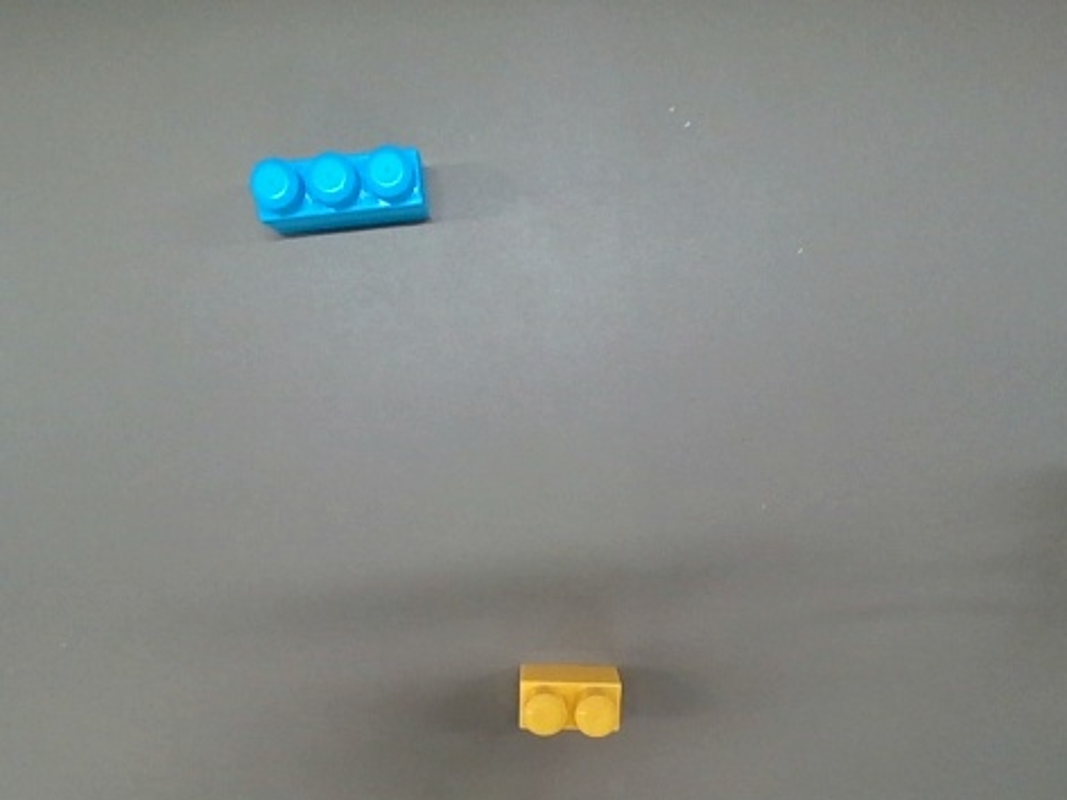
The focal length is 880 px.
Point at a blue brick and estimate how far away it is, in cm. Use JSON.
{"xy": [333, 190], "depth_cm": 49.1}
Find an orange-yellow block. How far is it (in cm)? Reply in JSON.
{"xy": [564, 694], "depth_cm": 54.1}
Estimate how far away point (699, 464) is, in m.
0.550
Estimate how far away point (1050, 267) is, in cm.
52.6
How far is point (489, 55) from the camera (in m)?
0.509
